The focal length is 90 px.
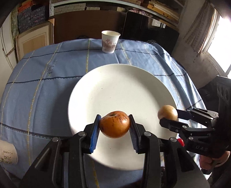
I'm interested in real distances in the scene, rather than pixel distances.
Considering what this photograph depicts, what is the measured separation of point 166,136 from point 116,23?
3.825 ft

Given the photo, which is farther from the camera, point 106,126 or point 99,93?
point 99,93

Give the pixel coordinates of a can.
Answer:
(8, 155)

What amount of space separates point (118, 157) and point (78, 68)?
0.259 m

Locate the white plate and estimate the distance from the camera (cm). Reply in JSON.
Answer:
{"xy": [122, 87], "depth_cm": 23.3}

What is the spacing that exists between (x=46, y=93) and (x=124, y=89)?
213 mm

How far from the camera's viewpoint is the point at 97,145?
136 mm

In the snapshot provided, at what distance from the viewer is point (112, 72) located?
235 mm

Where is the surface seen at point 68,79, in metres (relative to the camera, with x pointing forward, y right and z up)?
(0.223, -0.129, 0.044)

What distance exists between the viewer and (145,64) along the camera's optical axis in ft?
1.089

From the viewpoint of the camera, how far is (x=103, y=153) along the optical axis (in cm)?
12.5

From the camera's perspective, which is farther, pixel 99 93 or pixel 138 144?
pixel 99 93

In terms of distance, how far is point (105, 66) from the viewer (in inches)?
8.87

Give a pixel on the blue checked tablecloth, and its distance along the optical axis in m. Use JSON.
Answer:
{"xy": [43, 87], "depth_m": 0.193}

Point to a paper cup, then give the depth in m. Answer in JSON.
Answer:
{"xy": [110, 42], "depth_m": 0.286}

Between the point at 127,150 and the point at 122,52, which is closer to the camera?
the point at 127,150

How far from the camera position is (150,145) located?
0.199 feet

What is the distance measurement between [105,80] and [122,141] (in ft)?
0.493

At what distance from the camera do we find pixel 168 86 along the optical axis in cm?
28.6

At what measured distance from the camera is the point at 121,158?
127 millimetres

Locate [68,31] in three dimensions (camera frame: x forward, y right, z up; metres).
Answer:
(0.741, -0.537, 0.762)

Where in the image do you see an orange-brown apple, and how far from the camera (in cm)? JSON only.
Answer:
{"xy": [114, 126], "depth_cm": 9.3}
